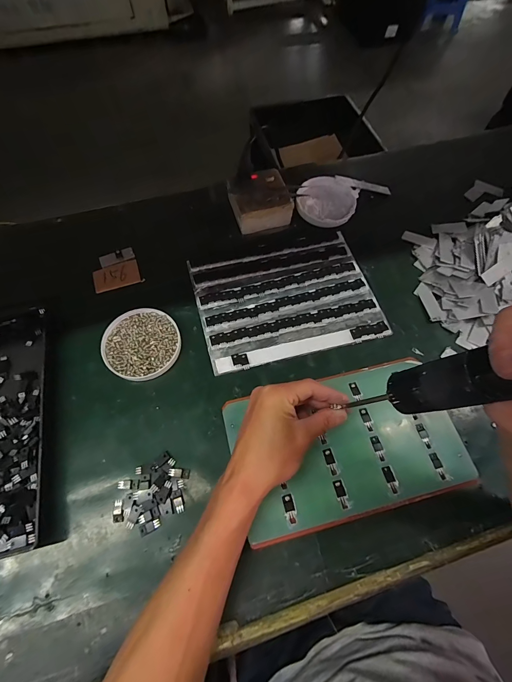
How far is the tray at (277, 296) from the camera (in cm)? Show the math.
Edges: (200, 321), (368, 282)
Actual span: about 24.7 cm
Apparent span = sqrt((368 - 200)^2 + (321 - 282)^2) = 172 px
Focal length: about 310 px
Depth = focal length * actual span / apparent span = 310 * 24.7 / 172 = 44.5 cm
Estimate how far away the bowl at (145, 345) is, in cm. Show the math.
Edges: (100, 345), (181, 345)
Actual span: about 10.7 cm
Apparent span = 181 - 100 = 81 px
Depth = focal length * actual span / apparent span = 310 * 10.7 / 81 = 41.0 cm
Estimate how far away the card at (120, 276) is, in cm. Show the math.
Edges: (93, 282), (139, 270)
Actual span: about 7.1 cm
Apparent span = sqrt((139 - 93)^2 + (282 - 270)^2) = 48 px
Depth = focal length * actual span / apparent span = 310 * 7.1 / 48 = 45.9 cm
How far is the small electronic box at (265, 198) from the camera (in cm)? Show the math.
Edges: (232, 210), (291, 194)
Actual span: about 9.9 cm
Apparent span = sqrt((291 - 232)^2 + (210 - 194)^2) = 61 px
Depth = focal length * actual span / apparent span = 310 * 9.9 / 61 = 50.3 cm
